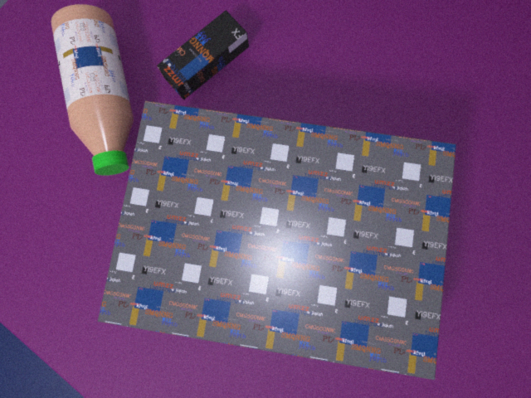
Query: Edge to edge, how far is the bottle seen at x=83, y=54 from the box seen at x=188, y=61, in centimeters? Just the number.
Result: 3.3
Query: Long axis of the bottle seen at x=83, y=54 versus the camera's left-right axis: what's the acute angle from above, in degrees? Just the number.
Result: 76
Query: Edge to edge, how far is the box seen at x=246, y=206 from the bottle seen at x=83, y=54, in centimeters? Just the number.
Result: 2.4
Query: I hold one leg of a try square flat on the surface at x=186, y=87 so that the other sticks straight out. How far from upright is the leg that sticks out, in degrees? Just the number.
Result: 89
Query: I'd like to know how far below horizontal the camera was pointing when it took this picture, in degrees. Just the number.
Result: 80
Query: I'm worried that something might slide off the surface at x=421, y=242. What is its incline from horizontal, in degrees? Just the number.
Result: 0
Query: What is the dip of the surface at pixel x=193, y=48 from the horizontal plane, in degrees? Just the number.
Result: 0
